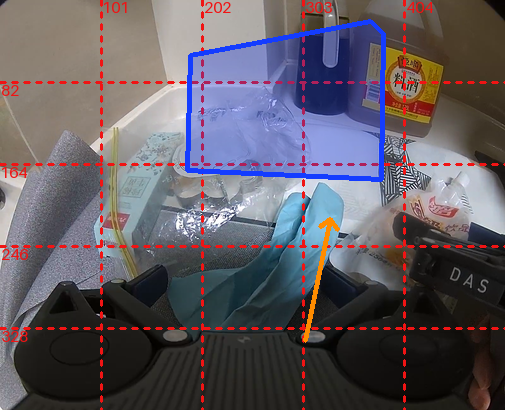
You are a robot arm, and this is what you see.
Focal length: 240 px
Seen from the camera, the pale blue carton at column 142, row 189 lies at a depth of 7.2 inches.
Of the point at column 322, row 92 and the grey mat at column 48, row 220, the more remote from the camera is the point at column 322, row 92.
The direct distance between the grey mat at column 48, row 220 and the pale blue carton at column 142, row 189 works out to 3.7 inches.
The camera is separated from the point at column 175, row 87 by 11.7 inches.
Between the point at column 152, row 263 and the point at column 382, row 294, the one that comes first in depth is the point at column 382, row 294.
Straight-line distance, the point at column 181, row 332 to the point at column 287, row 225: 4.1 inches.
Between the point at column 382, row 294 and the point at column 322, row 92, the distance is 11.9 inches.
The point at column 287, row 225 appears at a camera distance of 5.9 inches.
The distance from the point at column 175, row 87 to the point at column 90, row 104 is 5.6 inches.
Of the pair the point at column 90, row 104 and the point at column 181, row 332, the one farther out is the point at column 90, row 104.
